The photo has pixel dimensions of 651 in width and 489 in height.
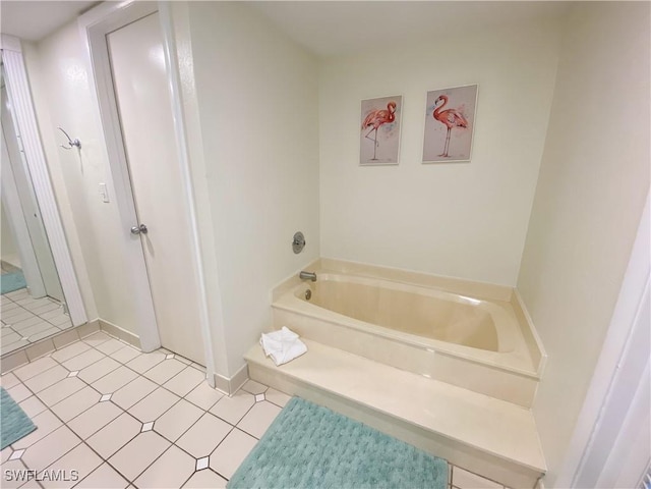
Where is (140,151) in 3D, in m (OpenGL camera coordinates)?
(-1.07, 0.54, -1.51)

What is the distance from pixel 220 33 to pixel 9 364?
2425 mm

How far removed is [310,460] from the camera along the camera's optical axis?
118 centimetres

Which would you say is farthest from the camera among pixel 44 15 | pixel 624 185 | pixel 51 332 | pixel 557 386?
pixel 51 332

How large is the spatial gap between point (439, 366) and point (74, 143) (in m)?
2.56

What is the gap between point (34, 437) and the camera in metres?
1.28

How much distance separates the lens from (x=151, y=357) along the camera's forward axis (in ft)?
6.07

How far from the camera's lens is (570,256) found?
1.02 metres

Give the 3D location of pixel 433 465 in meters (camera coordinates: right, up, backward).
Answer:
(0.49, -0.99, -1.16)

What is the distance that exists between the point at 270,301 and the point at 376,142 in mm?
1372

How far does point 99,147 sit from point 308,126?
132 centimetres

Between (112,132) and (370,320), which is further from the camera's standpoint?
(370,320)

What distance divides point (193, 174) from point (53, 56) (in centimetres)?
135

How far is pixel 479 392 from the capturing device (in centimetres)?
133

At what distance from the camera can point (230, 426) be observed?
4.43 ft

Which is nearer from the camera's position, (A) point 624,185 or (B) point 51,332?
(A) point 624,185

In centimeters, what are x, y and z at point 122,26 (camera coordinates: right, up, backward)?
(-107, 115, -137)

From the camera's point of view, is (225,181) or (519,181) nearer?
(225,181)

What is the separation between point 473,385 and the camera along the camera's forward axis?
4.38 ft

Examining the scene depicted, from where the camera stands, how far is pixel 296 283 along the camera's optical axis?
2.01 meters

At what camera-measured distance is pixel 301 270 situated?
210cm

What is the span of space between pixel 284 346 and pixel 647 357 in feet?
4.86

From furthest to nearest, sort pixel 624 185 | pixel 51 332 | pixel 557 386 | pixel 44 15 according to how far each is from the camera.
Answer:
pixel 51 332, pixel 44 15, pixel 557 386, pixel 624 185
